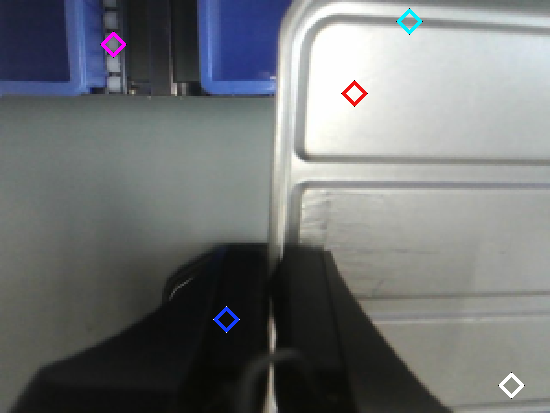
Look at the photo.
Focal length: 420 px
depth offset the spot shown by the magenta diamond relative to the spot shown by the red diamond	54.3 cm.
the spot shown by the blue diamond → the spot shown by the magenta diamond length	67.0 cm.
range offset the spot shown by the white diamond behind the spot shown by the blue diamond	7.5 cm.
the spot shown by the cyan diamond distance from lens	11.8 cm.
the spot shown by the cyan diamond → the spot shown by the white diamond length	13.6 cm.
